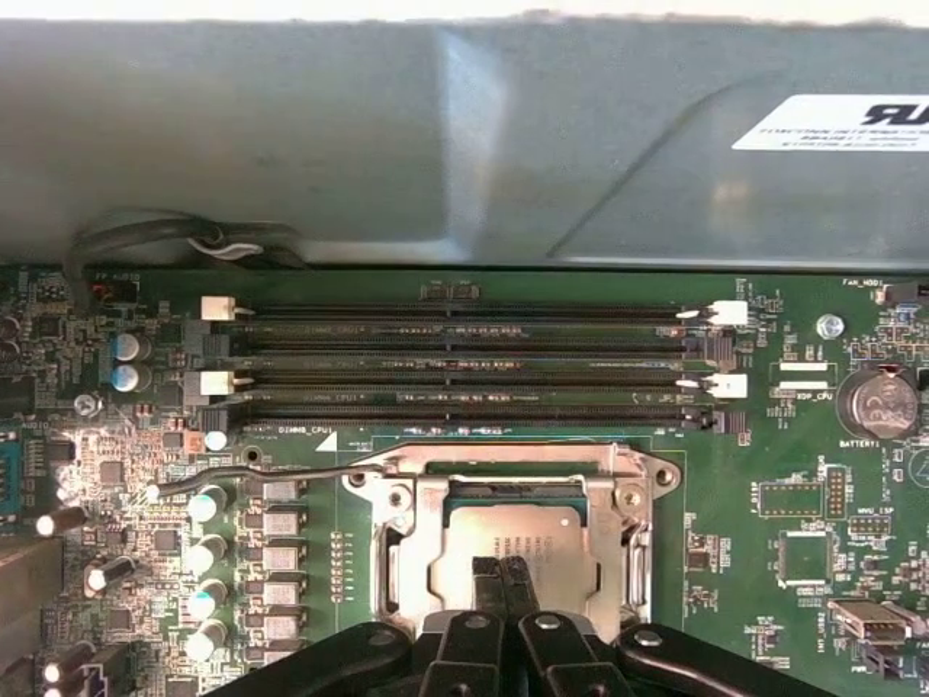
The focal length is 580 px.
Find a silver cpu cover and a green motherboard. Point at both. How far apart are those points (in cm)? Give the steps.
Silver cpu cover: at (566, 507), depth ~ 16.8 cm
Green motherboard: at (791, 530), depth ~ 17.8 cm
Difference across the image ~ 7.3 cm
Depth difference = 17.8 - 16.8 = 1.0 cm
Straight-line distance = sqrt(difference across the image**2 + depth difference**2) = sqrt(7.3**2 + 1.0**2) = 7.4 cm
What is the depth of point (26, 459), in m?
0.172
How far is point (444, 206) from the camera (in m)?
0.120
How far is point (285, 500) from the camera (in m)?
0.170
